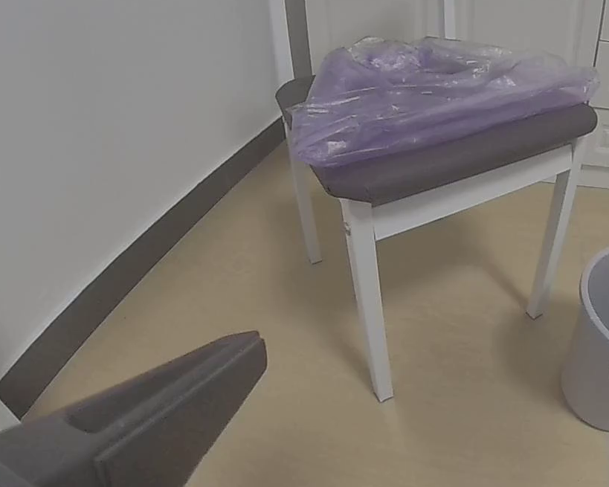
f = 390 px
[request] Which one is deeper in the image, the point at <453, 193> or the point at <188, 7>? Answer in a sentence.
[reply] Of the point at <188, 7> and the point at <453, 193>, the more remote from the camera is the point at <188, 7>.
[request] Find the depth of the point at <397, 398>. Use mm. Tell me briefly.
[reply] The scene depth at the point at <397, 398> is 632 millimeters.
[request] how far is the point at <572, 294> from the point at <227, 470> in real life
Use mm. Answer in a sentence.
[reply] The vector from the point at <227, 470> to the point at <572, 294> has a length of 716 millimeters.
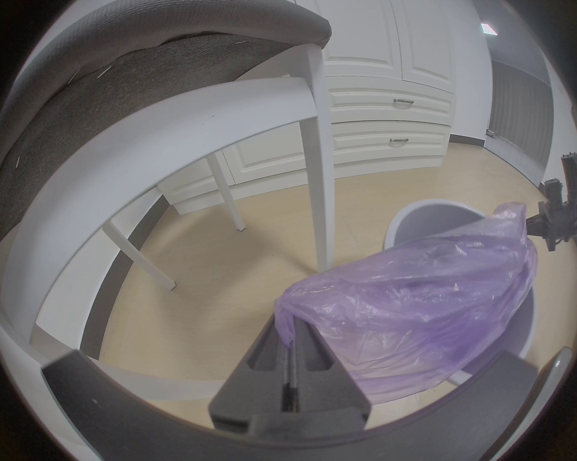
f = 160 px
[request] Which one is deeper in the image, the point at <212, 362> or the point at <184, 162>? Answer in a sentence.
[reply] Of the point at <184, 162> and the point at <212, 362>, the more remote from the camera is the point at <212, 362>.
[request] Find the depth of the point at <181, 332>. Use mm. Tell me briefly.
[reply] The scene depth at the point at <181, 332> is 322 millimeters.
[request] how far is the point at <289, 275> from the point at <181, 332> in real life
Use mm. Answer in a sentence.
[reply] The vector from the point at <181, 332> to the point at <289, 275> has a length of 343 millimeters.
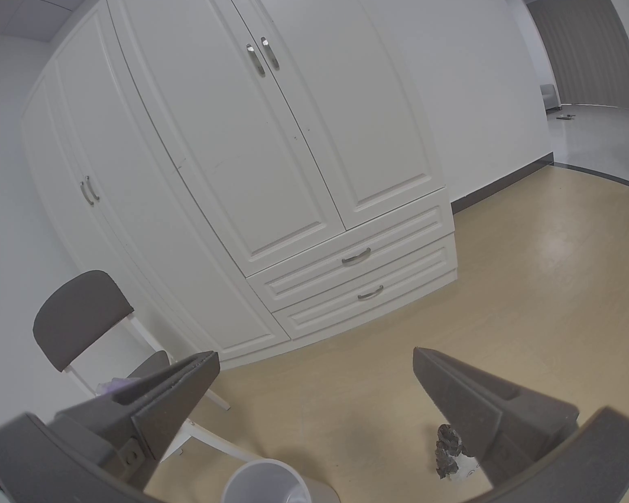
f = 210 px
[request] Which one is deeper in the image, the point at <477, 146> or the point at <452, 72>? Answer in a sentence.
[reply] Of the point at <452, 72> and the point at <477, 146>, the more remote from the camera is the point at <477, 146>.
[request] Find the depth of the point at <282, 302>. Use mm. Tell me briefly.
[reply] The scene depth at the point at <282, 302> is 803 millimeters.
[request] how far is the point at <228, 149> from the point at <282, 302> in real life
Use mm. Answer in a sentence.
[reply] The vector from the point at <282, 302> to the point at <228, 149> has a length of 572 millimeters.
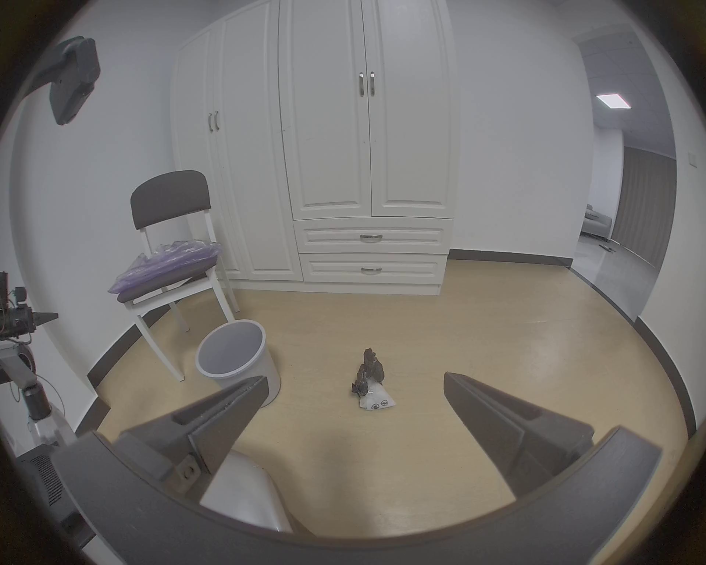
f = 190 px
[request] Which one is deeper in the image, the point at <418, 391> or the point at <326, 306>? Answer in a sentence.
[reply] Of the point at <326, 306> and the point at <418, 391>, the more remote from the camera is the point at <326, 306>.
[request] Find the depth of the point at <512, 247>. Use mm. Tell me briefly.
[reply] The scene depth at the point at <512, 247> is 1327 millimeters.
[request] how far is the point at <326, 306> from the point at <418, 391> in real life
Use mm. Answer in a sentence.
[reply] The vector from the point at <418, 391> to the point at <326, 306> has a length of 631 millimeters.
